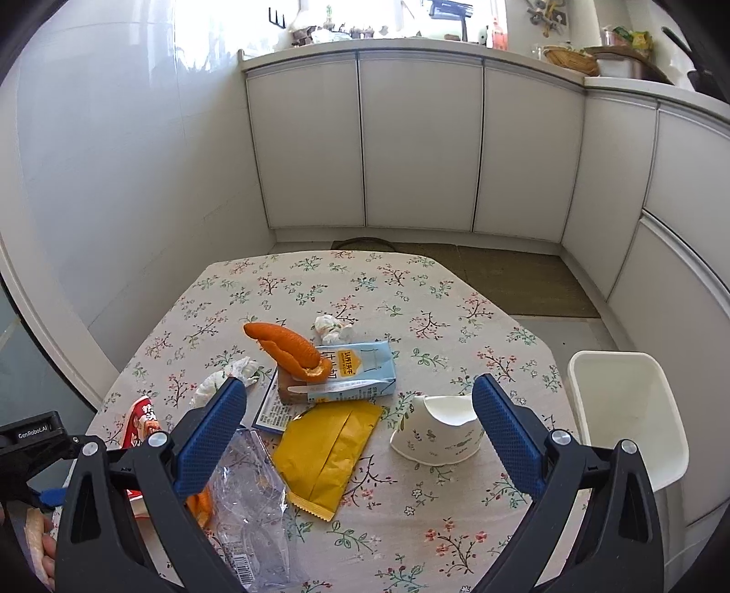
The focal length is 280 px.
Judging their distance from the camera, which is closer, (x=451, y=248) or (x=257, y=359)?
(x=257, y=359)

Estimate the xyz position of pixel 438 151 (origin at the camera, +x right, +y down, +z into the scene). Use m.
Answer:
(0.257, -0.492, 0.804)

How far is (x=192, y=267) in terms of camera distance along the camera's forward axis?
25.78 inches

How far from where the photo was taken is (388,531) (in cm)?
17.5

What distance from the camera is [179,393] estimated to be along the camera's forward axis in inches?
11.30

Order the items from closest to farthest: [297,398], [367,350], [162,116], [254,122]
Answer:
[297,398] < [367,350] < [162,116] < [254,122]

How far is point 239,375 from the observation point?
284 millimetres

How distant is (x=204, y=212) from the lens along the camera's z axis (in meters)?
0.676

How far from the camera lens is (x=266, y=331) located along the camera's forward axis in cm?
26.2

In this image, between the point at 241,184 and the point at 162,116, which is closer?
the point at 162,116

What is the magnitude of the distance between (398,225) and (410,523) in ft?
3.120

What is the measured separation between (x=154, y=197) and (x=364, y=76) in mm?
696

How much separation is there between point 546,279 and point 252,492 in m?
1.048

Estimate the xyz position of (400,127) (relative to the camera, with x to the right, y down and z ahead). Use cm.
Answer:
(13.0, -55.9, 77.0)

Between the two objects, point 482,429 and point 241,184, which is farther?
point 241,184

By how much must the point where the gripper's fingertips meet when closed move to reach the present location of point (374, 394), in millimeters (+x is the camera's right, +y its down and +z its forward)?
(14, 57, 143)

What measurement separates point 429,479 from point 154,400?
0.331 m

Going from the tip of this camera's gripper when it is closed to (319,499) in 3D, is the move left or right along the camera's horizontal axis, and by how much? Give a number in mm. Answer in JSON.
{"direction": "left", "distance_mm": 35}

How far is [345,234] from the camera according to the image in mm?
1075

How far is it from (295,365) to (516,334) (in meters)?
0.294

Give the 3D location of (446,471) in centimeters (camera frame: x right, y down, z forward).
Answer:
(7.9, 15.5, 21.4)

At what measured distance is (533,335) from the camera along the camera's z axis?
0.341 m

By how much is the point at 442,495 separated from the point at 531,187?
3.284 feet

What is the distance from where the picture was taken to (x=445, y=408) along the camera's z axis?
18.6 centimetres

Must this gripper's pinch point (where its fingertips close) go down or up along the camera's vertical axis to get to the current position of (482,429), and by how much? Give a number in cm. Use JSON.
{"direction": "down", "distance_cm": 7.1}

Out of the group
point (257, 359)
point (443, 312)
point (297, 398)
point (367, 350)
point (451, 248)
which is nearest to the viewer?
point (297, 398)

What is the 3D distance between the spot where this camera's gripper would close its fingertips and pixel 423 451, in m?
0.133
